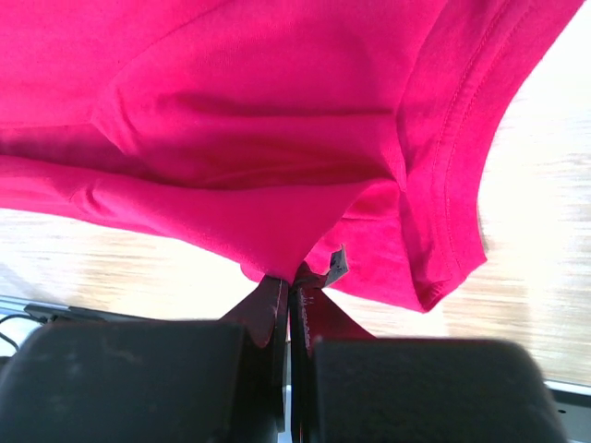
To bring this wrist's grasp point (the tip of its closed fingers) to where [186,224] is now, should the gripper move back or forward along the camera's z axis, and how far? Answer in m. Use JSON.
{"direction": "forward", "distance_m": 0.047}

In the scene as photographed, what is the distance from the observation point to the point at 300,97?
0.178 meters

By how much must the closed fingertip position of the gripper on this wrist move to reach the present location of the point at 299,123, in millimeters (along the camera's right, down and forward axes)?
(4, -68, 35)

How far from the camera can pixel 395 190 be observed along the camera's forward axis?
192 mm

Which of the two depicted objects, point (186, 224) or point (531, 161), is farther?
point (186, 224)

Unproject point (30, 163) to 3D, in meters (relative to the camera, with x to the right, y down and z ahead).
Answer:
(-0.206, -0.044, 0.278)

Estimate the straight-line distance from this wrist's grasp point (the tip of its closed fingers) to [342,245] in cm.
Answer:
3.0

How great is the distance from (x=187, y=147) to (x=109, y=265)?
25.4 cm

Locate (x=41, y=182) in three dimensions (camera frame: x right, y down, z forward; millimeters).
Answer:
(-192, -29, 269)

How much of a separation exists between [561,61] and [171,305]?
41.3cm

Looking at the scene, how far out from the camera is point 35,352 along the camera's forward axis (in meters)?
0.033

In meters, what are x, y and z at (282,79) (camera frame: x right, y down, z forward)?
(-0.007, -0.068, 0.173)

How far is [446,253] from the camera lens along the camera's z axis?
214 mm

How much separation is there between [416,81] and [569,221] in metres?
0.110

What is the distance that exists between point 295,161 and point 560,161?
128mm

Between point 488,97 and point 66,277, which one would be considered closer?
point 488,97

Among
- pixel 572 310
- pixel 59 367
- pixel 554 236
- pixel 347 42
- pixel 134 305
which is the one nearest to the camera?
pixel 59 367

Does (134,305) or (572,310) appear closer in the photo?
(572,310)

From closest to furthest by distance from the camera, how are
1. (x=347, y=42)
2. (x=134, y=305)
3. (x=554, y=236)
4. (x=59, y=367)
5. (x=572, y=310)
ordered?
(x=59, y=367) → (x=347, y=42) → (x=554, y=236) → (x=572, y=310) → (x=134, y=305)

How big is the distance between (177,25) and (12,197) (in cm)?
23.2

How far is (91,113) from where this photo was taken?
22.9 centimetres

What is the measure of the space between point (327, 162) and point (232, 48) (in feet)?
0.239

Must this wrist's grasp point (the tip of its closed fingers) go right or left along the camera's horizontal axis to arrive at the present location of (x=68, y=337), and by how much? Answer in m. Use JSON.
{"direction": "left", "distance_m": 0.018}

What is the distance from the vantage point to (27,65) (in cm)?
21.5

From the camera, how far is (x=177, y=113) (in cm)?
19.7

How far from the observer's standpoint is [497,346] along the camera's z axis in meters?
0.033

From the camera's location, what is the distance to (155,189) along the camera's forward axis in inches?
8.93
